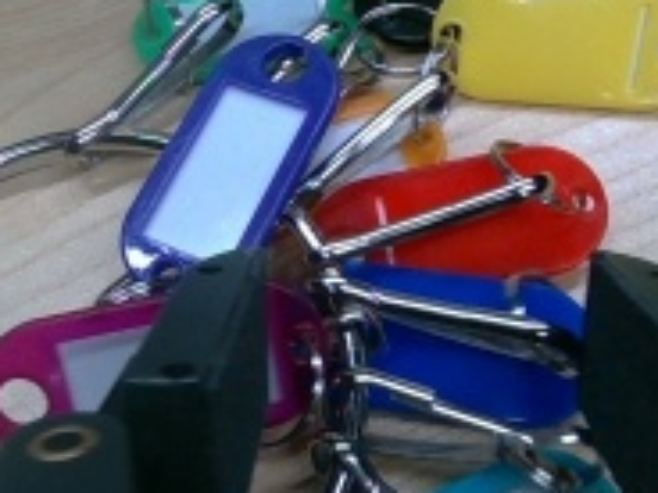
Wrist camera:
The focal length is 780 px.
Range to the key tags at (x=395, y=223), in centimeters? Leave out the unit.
12.1
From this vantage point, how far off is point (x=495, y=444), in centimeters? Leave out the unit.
10.4
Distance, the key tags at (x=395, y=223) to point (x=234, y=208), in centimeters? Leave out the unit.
2.7
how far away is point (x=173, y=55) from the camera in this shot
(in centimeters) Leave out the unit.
13.7
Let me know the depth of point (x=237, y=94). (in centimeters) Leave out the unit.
12.2
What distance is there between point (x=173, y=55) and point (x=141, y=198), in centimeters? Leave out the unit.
3.3
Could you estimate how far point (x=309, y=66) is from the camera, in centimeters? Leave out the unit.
12.5
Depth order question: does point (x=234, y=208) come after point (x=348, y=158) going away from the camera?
no
